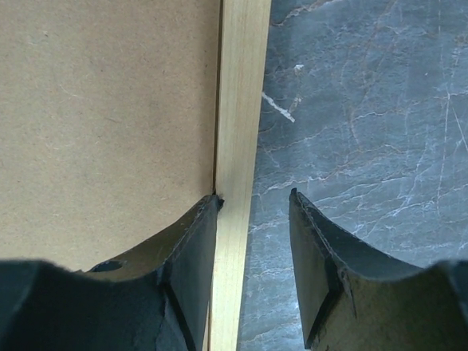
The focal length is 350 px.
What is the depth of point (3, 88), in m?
0.12
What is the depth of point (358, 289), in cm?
4.9
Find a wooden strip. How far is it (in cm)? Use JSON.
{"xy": [241, 27], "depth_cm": 11.8}
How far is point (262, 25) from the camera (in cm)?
11.9
